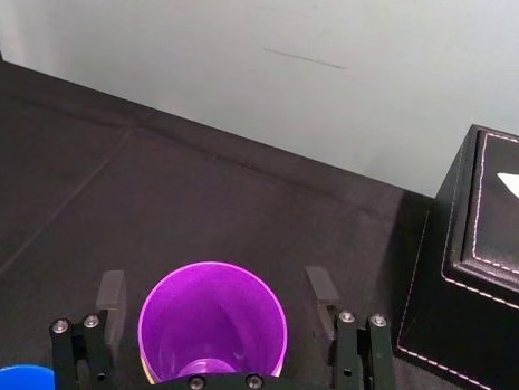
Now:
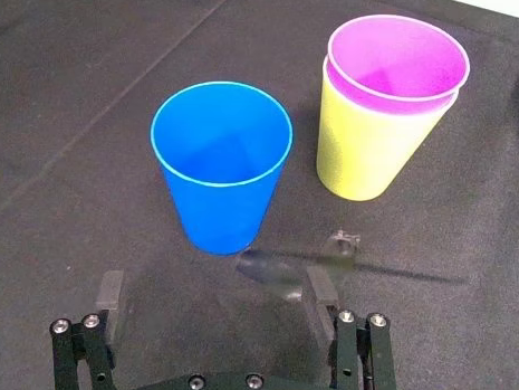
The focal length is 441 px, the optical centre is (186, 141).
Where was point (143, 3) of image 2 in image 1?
[10, 178]
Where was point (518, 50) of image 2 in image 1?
[384, 224]
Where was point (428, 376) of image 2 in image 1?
out of view
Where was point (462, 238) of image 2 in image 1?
out of view
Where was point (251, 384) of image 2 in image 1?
on the gripper
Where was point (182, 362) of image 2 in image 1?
out of view
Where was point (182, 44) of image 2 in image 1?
[43, 232]
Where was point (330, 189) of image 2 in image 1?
out of view
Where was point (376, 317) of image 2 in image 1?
on the gripper
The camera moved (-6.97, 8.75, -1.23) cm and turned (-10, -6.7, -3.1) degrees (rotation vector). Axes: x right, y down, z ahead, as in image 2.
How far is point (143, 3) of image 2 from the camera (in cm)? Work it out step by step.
In image 1: (10, 178)
Lens distortion: small
Corrected for the turn = (10, 178) rotated by (10, 6.7, 3.1) degrees = (67, 93)
Shift in y = 93 - 3 = 90 px
Pixels from centre = 93 - 141 = -48 px
Depth = (focal length * move down - pixels from centre * move ahead) / shift = (441 * 8.75 - (-48) * (-1.23)) / 90 = (3858.75 - 59.04) / 90 = 3799.71 / 90 = 42.2 cm
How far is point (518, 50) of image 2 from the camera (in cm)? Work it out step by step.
In image 1: (384, 224)
Lens distortion: small
Corrected for the turn = (384, 224) rotated by (10, 6.7, 3.1) degrees = (442, 161)
Shift in y = 161 - 50 = 111 px
Pixels from centre = 161 - 141 = 20 px
Depth = (focal length * move down - pixels from centre * move ahead) / shift = (441 * 8.75 - 20 * (-1.23)) / 111 = (3858.75 - (-24.6)) / 111 = 3883.35 / 111 = 35.0 cm
